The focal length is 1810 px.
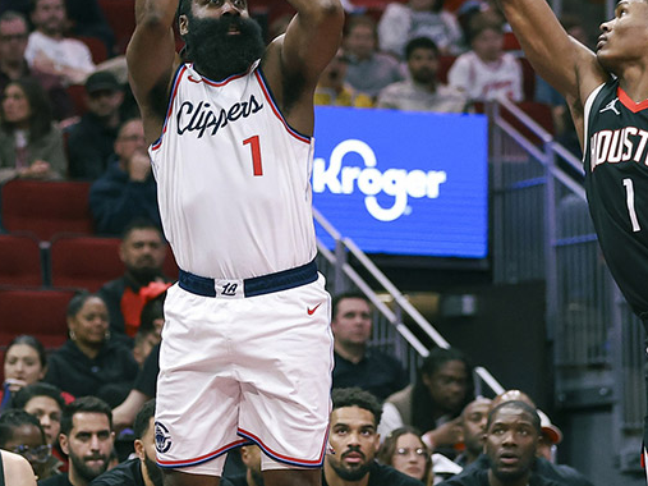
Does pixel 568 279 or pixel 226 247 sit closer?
pixel 226 247

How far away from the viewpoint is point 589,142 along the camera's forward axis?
531 centimetres

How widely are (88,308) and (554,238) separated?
11.5 ft

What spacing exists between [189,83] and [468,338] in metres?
6.52

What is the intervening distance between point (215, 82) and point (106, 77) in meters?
6.68

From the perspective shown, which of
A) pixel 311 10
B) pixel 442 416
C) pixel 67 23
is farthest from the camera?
pixel 67 23

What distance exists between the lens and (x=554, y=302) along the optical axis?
11.9 metres

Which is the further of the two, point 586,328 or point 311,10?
point 586,328

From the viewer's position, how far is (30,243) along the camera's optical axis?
1132 cm

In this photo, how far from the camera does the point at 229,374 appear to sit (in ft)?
18.3

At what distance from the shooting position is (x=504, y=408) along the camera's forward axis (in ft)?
27.4

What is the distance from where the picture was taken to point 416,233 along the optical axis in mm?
12218

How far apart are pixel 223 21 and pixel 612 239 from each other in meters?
1.41

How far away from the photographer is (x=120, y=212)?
1169 cm

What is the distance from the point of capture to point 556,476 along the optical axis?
912 centimetres

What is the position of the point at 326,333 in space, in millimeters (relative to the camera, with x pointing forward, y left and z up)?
(5687, -8, -283)

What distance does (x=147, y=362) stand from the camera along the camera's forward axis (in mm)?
9495

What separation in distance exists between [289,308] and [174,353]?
1.27 ft

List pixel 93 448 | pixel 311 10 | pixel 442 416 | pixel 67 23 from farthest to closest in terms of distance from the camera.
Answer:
pixel 67 23 > pixel 442 416 > pixel 93 448 > pixel 311 10

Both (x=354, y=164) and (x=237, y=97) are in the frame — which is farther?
(x=354, y=164)

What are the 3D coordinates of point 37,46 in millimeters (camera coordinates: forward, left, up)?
(13139, 2087, 1430)

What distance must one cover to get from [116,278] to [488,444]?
3.77m

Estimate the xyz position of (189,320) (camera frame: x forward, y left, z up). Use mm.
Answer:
(5573, 414, -238)
